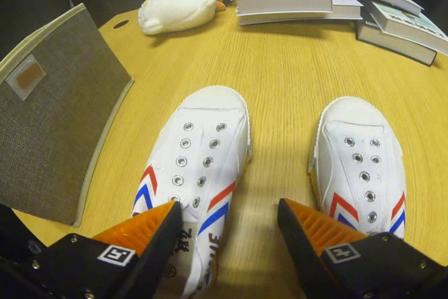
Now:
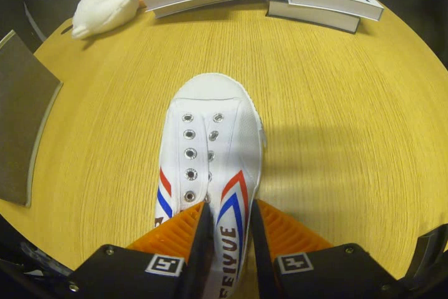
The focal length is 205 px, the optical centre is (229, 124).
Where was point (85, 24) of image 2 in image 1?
[159, 19]
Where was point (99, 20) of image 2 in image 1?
[177, 17]
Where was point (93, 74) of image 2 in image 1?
[174, 76]
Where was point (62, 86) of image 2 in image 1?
[133, 84]
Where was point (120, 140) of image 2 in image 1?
hidden
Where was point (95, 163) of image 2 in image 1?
hidden
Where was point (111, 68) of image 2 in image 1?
[199, 71]
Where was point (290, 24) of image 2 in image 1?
[379, 51]
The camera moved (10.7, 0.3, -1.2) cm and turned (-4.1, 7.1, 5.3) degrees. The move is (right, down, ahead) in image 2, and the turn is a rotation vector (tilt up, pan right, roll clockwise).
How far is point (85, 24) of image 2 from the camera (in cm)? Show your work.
Match in image 1: (159, 19)
Lens distortion: too large to triangulate
Estimated depth ≈ 29.6 cm
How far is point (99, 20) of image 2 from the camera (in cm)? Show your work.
Match in image 1: (177, 17)
Lens distortion: too large to triangulate
Estimated depth ≈ 29.9 cm
